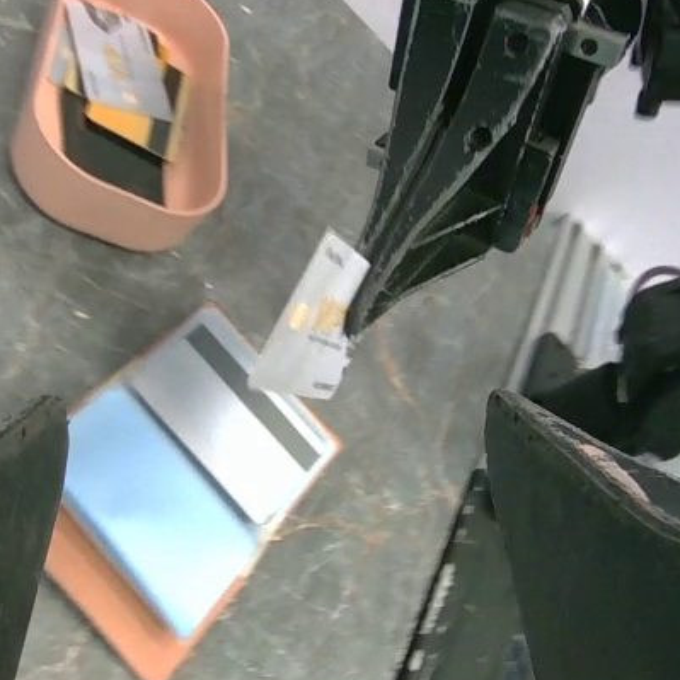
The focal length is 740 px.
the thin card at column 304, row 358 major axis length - 2.2 in.
